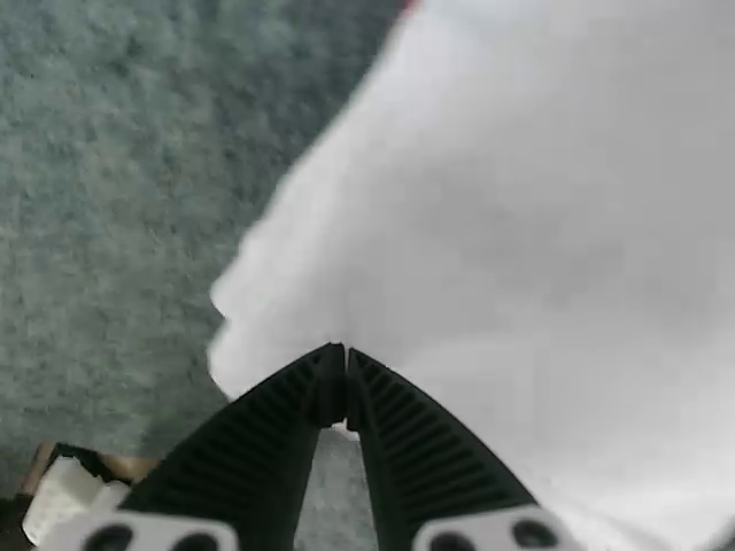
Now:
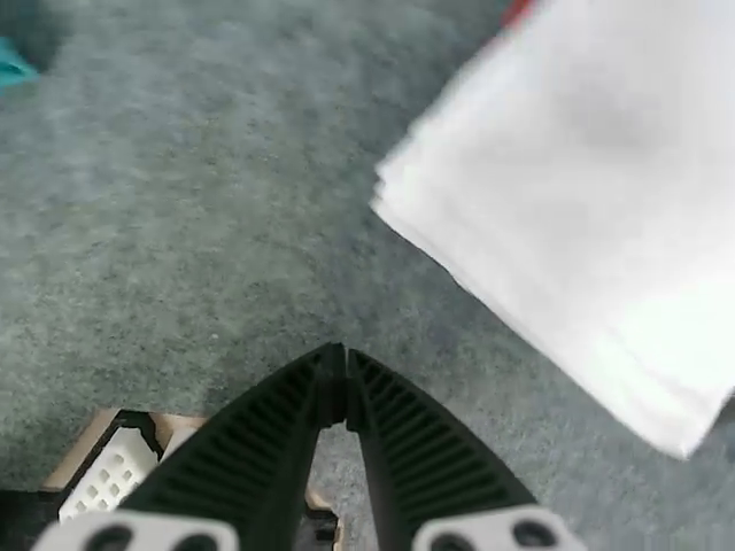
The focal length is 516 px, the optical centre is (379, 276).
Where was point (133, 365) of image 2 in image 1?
[56, 406]
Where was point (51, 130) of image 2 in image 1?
out of view
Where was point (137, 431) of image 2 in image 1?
[75, 459]
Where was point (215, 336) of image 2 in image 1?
[124, 385]
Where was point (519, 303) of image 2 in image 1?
hidden
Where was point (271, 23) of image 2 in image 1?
[96, 56]
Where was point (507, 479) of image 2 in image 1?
on the gripper
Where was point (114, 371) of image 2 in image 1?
[40, 410]
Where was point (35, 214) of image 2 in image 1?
out of view
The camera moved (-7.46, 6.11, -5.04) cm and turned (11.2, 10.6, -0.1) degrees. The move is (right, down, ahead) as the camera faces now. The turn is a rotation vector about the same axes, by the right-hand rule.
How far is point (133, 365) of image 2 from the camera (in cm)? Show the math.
Same point in image 1: (56, 406)
Lens distortion: small
Corrected for the turn = (56, 406) rotated by (-11.2, -10.6, 0.1) degrees = (-133, 552)
Parallax in x = -133 − 133 = -266 px
Pixels from centre = -133 − 379 = -512 px
Depth = (focal length × move right − pixels from centre × move ahead) ÷ parallax = (516 × (-7.46) − (-512) × (-5.04)) ÷ (-266) = (-3849.36 − 2580.48) ÷ (-266) = -6429.84 ÷ (-266) = 24.2 cm
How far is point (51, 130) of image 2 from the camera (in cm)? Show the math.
Same point in image 1: out of view, so can't triangulate
Depth by eye ≈ 20.9 cm
